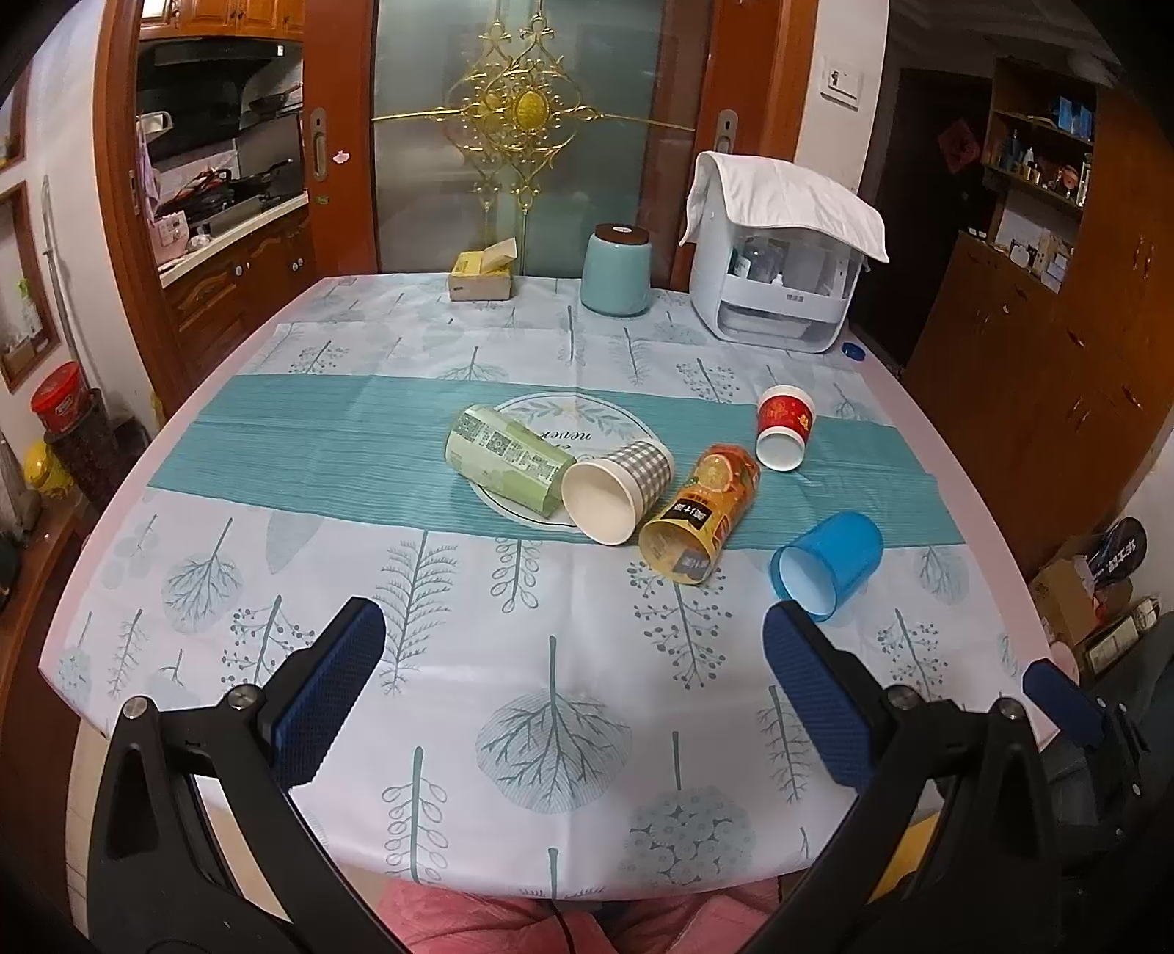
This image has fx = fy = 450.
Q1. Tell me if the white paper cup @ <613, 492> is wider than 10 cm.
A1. No.

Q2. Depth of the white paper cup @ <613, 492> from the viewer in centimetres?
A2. 35.7 cm.

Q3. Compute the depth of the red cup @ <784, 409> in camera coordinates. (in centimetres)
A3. 45.4 cm.

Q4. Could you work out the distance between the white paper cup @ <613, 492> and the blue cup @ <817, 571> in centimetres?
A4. 18.2 cm.

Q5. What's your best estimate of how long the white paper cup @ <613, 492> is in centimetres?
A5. 9.5 cm.

